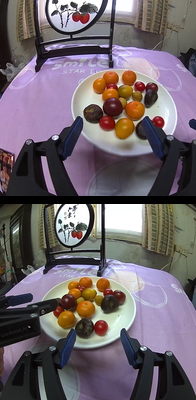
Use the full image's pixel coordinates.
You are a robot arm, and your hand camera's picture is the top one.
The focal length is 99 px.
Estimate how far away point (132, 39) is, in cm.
95.4
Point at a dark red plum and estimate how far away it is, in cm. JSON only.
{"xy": [112, 107], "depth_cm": 19.1}
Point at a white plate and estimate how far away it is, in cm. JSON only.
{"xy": [85, 98], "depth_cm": 24.5}
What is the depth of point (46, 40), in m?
0.82
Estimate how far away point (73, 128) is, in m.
0.09
